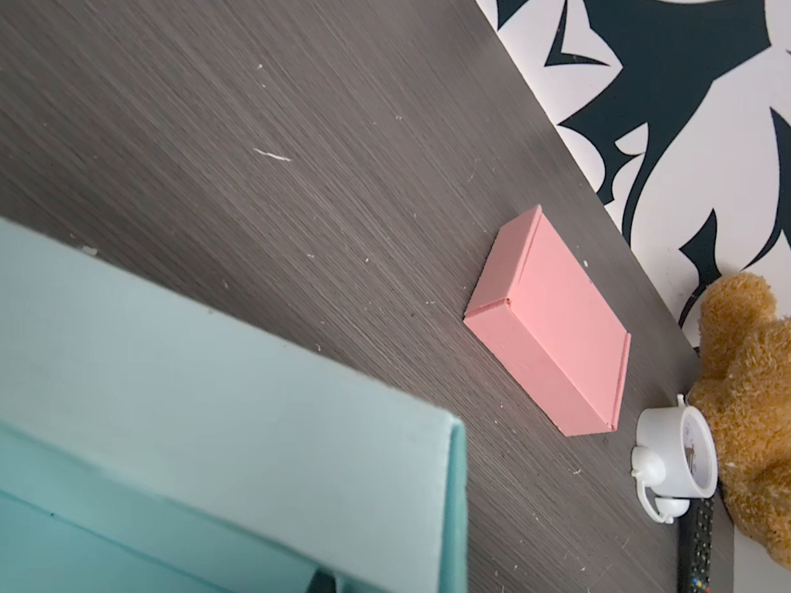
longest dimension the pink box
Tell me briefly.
That's around 16.1 centimeters.
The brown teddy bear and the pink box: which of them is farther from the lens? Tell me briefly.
The brown teddy bear is further away.
